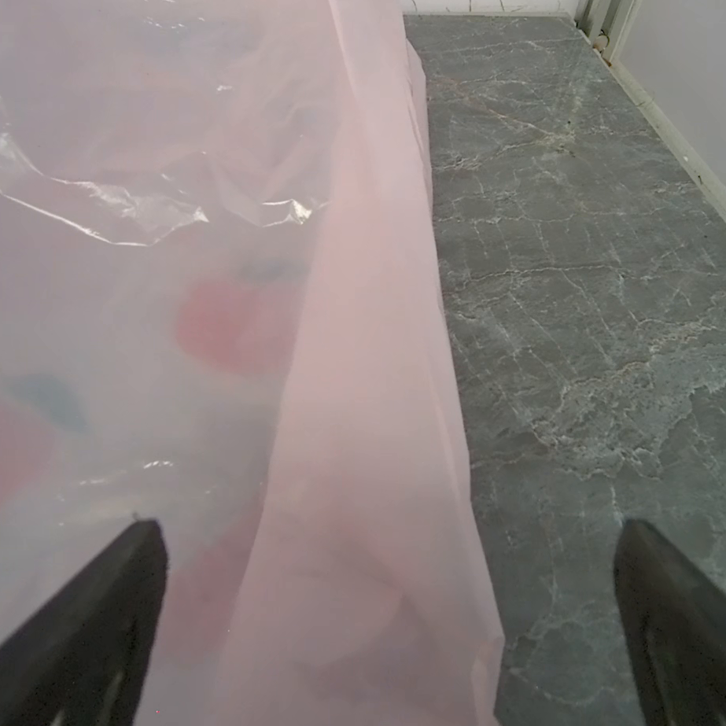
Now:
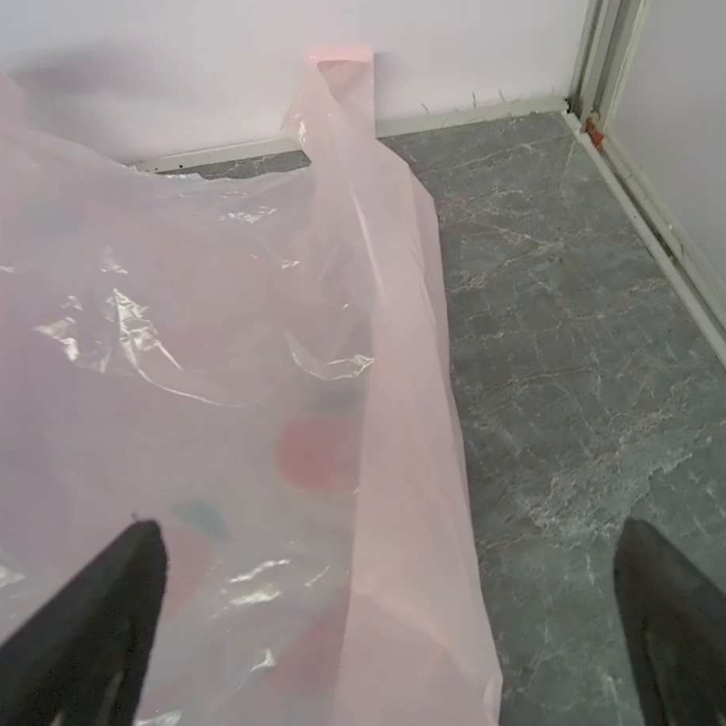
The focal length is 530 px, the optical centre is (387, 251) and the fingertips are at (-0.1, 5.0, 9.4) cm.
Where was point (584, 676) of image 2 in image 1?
[610, 654]
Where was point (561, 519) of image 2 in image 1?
[574, 438]
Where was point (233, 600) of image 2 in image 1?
[75, 512]
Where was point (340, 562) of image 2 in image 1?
[251, 469]
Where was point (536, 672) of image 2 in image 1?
[540, 646]
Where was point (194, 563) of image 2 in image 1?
[23, 457]
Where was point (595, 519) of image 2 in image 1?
[621, 441]
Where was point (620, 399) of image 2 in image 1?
[649, 303]
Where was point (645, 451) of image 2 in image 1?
[683, 364]
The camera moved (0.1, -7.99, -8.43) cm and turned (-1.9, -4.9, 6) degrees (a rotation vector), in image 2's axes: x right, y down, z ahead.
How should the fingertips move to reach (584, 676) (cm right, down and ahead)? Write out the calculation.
In image 1: (610, 654)
Lens distortion: small
With the camera's turn undone = (610, 654) rotated by (1.9, 4.9, -6) degrees = (701, 616)
Shift in x = 701 − 584 = 117 px
Pixels from centre = 701 − 387 = 314 px
Depth = (focal length × move right − pixels from centre × move ahead) ÷ shift = (530 × 0.1 − 314 × (-8.43)) ÷ 117 = (53 − (-2647.02)) ÷ 117 = 2700.02 ÷ 117 = 23.1 cm
Right of the camera ≈ 8.6 cm
Down from the camera ≈ 17.4 cm
From the fingertips = (right, down, depth) − fingertips = (8.6, 17.4, 23.1) − (-0.1, 5.0, 9.4) = (8.7, 12.4, 13.7) cm
Is that point where the fingertips would close? no
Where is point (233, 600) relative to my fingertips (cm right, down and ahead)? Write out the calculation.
In image 1: (75, 512)
Lens distortion: small, but non-square pixels can throw off triangulation
Depth ≈ 25.5 cm
Right of the camera ≈ -7.5 cm
Down from the camera ≈ 15.8 cm
From the fingertips = (right, down, depth) − fingertips = (-7.5, 15.8, 25.5) − (-0.1, 5.0, 9.4) = (-7.4, 10.8, 16.1) cm
Is that point where the fingertips would close? no
